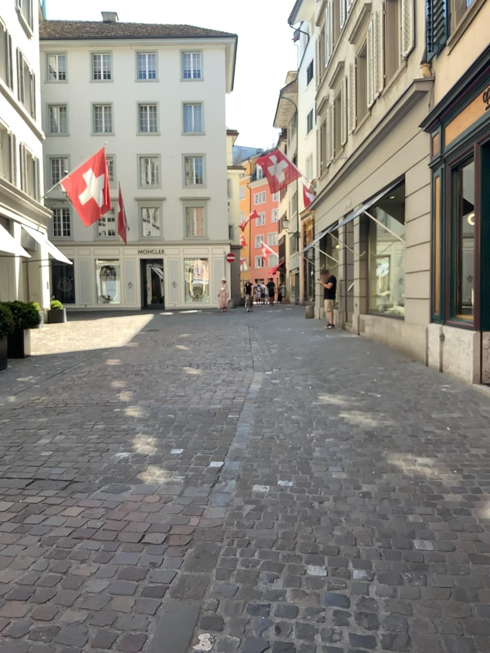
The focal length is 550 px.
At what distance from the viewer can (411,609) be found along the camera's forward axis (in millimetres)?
2113

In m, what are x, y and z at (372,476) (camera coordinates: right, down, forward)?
(0.81, 0.97, 3.50)

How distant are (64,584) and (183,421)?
2.59 metres

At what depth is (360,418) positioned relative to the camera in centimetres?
490

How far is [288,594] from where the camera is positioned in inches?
87.3

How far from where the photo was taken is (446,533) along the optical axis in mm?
2719

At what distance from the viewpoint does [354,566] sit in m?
2.42

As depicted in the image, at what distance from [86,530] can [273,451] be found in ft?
5.29

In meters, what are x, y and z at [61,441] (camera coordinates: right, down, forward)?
(-1.45, 0.92, 4.31)

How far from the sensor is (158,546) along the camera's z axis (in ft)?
8.54

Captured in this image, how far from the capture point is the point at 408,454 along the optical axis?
155 inches

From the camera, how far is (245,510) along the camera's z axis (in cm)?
300

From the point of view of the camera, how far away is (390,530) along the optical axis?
108 inches

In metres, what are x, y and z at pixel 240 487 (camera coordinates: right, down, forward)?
(-0.04, 0.99, 3.34)

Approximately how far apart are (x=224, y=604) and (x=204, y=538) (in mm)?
542

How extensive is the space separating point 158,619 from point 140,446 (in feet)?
7.02
